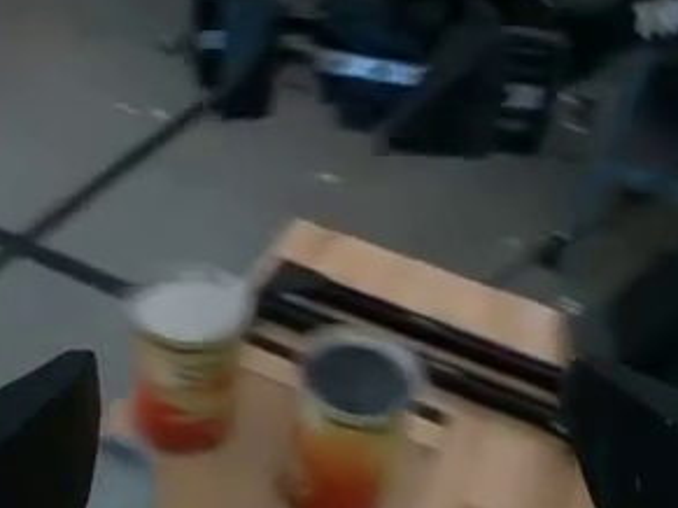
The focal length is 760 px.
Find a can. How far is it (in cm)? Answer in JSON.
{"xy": [362, 378], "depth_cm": 40.3}
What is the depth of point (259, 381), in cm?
51.8
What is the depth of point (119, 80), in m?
3.121
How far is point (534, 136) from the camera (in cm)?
34.6
